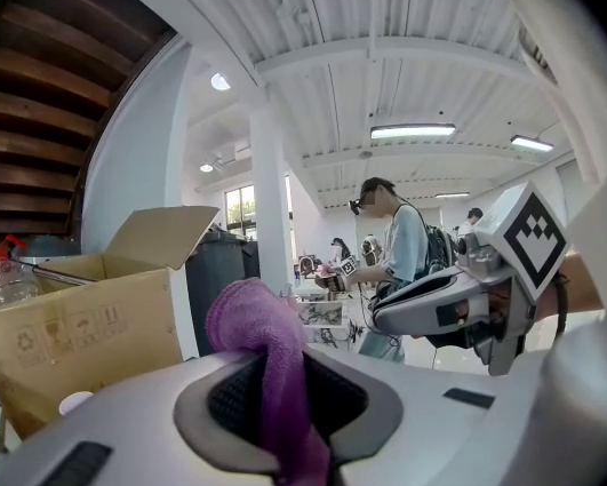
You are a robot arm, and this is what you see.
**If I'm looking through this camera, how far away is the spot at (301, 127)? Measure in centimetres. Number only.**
227

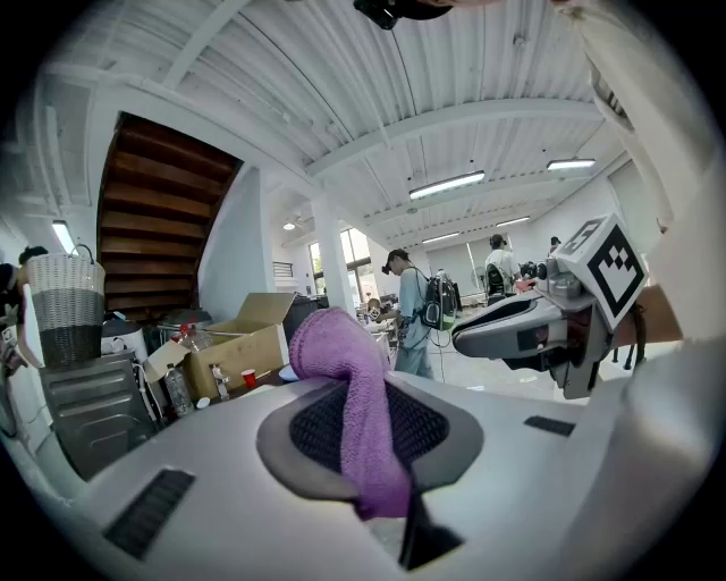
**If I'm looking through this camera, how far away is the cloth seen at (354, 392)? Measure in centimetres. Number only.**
9

